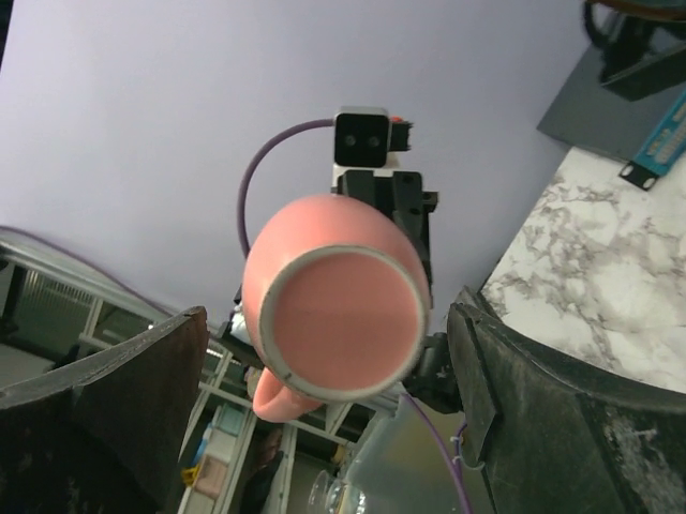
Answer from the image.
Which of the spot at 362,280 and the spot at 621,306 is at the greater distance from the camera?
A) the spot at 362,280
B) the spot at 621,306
B)
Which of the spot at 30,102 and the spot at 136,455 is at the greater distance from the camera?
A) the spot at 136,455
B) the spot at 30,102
B)
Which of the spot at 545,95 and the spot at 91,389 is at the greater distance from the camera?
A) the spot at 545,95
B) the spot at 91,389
A)
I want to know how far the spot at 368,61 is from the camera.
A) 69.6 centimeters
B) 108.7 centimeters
A)
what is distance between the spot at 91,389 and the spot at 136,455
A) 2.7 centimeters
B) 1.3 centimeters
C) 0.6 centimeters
A)
